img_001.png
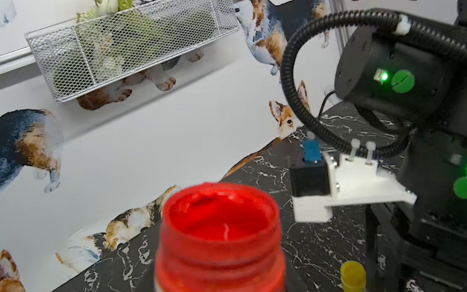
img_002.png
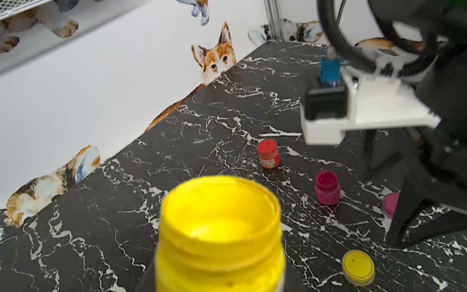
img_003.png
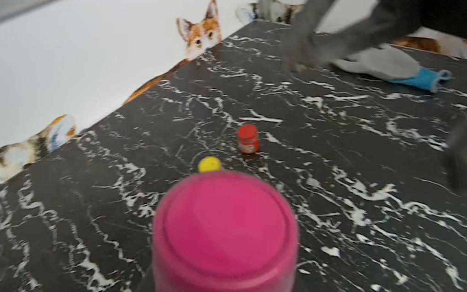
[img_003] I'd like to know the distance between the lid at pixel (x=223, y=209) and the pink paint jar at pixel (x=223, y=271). 1.3 cm
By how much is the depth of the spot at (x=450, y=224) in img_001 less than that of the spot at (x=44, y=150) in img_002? 39.2 cm
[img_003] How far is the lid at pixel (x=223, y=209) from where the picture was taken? 7.2 cm
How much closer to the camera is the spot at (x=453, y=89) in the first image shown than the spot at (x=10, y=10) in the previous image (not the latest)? 19.6 cm
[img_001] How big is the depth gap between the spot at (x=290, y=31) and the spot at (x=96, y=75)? 35.9 cm
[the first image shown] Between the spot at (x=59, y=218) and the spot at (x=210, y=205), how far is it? 69.8 cm
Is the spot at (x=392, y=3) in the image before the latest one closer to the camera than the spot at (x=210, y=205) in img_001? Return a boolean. false
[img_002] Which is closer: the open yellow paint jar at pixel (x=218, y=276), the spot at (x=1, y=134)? the open yellow paint jar at pixel (x=218, y=276)
